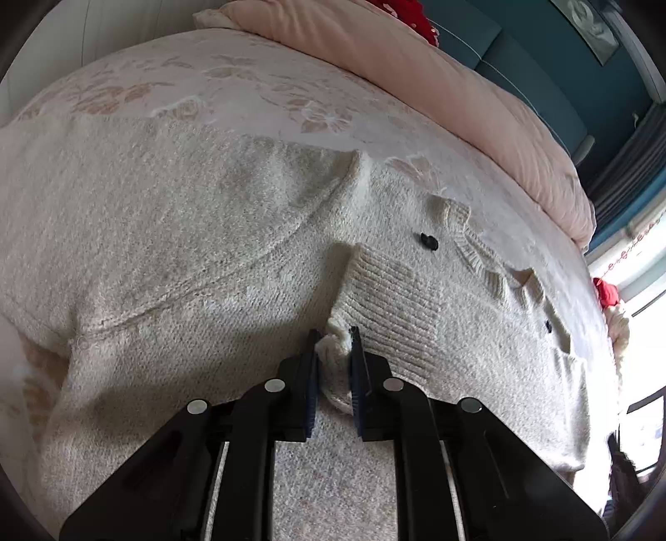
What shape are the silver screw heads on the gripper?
The silver screw heads are round.

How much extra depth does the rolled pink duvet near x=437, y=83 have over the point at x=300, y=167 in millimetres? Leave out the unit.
225

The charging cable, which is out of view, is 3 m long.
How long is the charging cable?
The charging cable is 3 m long.

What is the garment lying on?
It is lying on a bed with a pale pink floral cover.

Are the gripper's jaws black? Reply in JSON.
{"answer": true}

